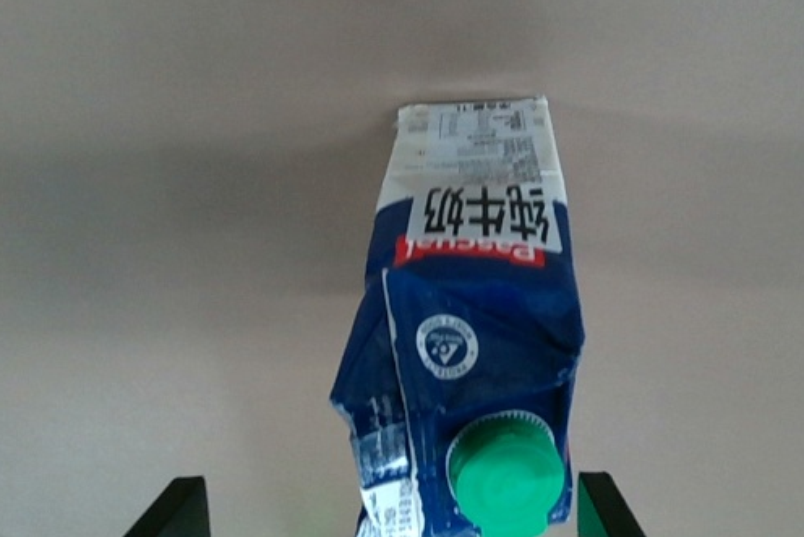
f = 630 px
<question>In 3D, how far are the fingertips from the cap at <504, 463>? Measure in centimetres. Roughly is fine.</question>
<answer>About 3 centimeters</answer>
